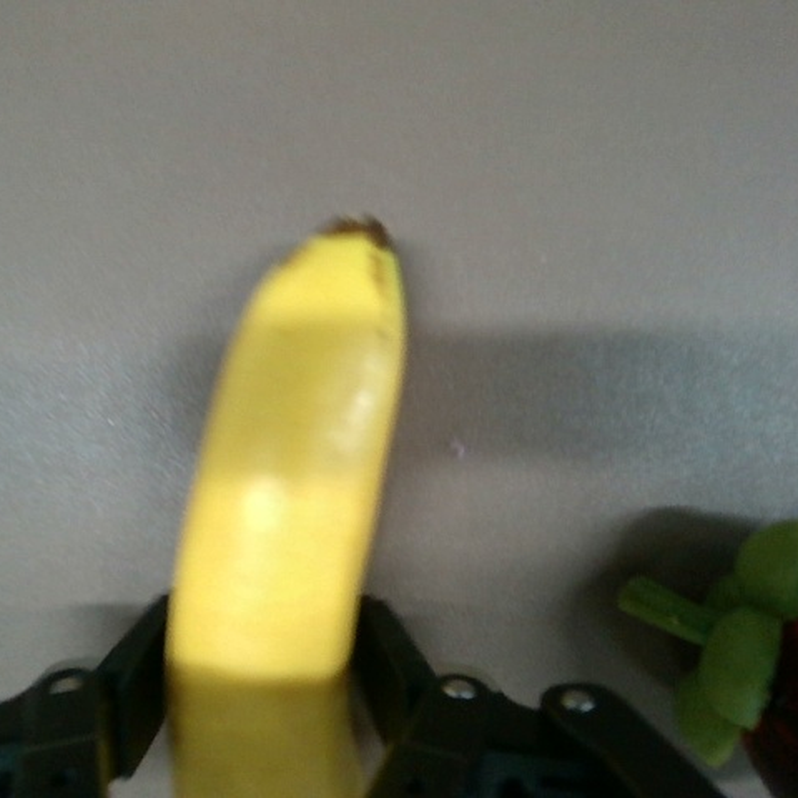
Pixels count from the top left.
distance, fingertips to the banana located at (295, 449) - 71 millimeters
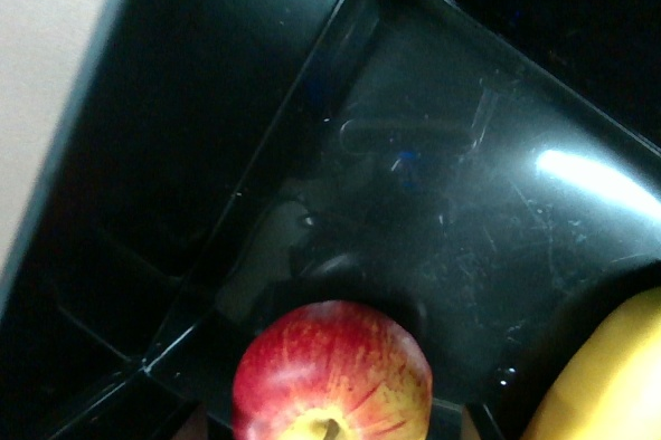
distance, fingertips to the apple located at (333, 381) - 39 millimeters
